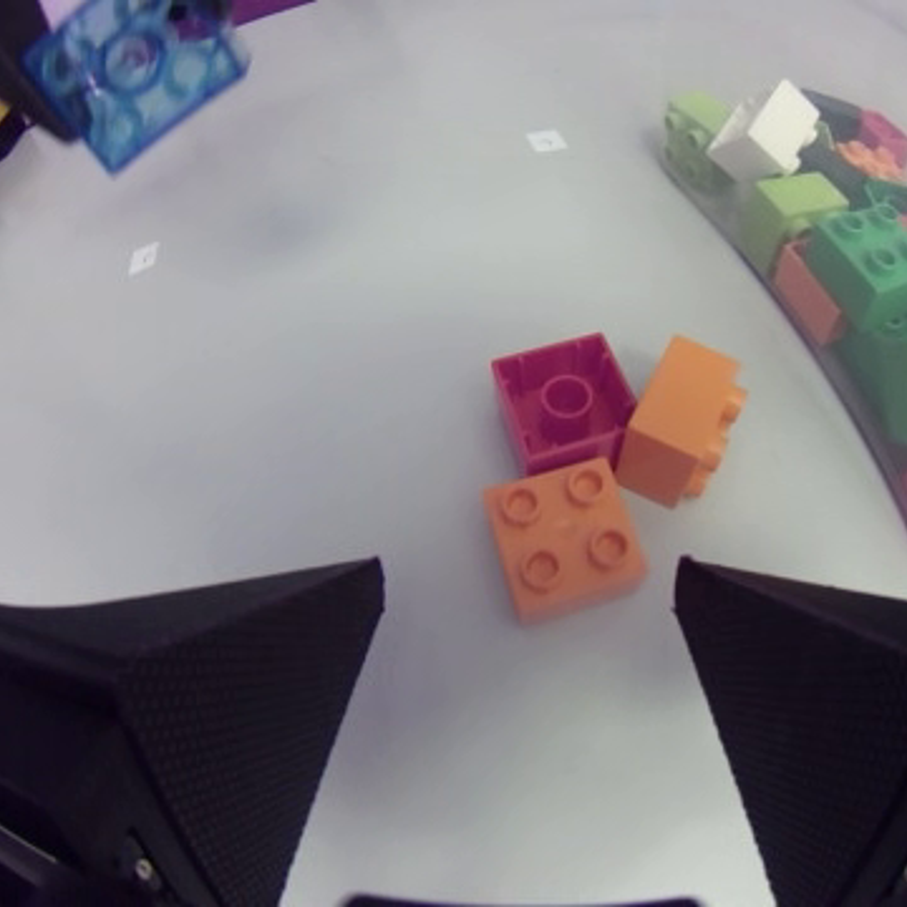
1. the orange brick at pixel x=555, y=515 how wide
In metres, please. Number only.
0.031
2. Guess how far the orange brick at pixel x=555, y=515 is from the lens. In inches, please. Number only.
5.2
